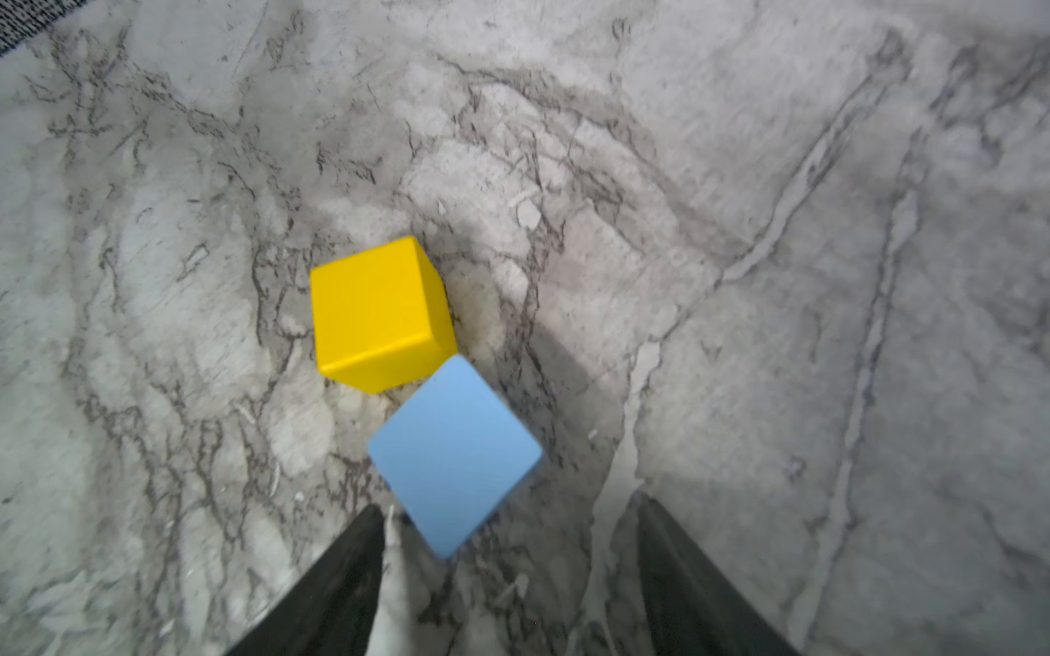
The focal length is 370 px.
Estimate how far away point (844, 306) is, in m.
0.114
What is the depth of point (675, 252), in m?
0.126
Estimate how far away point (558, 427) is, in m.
0.112
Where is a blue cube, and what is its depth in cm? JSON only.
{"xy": [454, 449], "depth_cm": 8.3}
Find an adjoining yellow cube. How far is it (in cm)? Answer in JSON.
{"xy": [384, 338], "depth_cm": 9.4}
